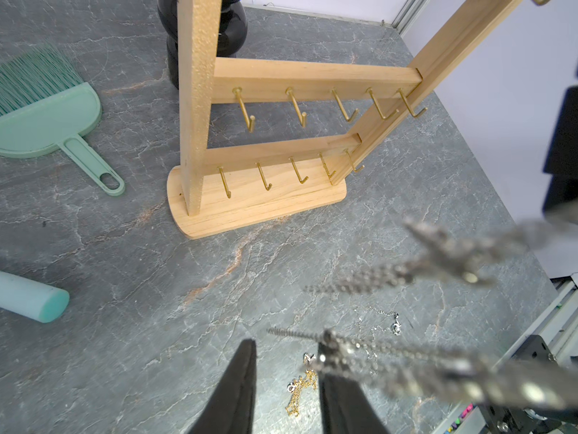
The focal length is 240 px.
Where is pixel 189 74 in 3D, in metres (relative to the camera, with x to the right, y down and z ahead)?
(-0.055, -0.073, 0.131)

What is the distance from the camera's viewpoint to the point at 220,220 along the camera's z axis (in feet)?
0.960

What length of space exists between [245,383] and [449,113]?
2.557ft

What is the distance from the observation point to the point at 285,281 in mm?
306

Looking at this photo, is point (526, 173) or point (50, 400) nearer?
point (50, 400)

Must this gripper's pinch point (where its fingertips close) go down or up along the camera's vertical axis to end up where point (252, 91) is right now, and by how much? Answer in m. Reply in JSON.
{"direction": "up", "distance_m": 0.129}

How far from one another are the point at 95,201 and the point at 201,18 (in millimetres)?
240

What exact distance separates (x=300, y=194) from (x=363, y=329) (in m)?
0.187

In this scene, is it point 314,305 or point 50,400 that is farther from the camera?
point 314,305

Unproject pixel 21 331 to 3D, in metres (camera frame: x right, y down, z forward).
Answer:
(-0.230, 0.092, 0.204)

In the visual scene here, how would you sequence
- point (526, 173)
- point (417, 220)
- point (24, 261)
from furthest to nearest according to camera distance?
point (526, 173) → point (417, 220) → point (24, 261)

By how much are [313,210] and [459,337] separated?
0.926ft

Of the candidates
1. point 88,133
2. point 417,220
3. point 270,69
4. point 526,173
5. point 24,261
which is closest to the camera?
point 270,69

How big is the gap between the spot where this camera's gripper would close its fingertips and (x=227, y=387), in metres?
0.030

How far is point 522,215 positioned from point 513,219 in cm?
3.3

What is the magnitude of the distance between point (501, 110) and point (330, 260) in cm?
55.8

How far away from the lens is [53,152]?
0.260 meters

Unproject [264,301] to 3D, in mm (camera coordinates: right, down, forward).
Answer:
(-29, 93, 288)

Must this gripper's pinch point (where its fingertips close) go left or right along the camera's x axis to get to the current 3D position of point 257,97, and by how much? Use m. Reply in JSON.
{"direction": "left", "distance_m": 0.020}

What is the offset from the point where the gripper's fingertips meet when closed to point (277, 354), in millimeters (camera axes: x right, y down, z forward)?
(-11, 94, 177)

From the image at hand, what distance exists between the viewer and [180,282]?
262 mm

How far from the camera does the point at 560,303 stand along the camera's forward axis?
490 mm

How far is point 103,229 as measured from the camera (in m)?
0.252

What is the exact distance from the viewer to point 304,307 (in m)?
0.303

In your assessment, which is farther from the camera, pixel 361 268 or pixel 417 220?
pixel 417 220

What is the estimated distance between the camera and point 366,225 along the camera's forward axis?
1.268 ft

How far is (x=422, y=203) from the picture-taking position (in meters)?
0.455
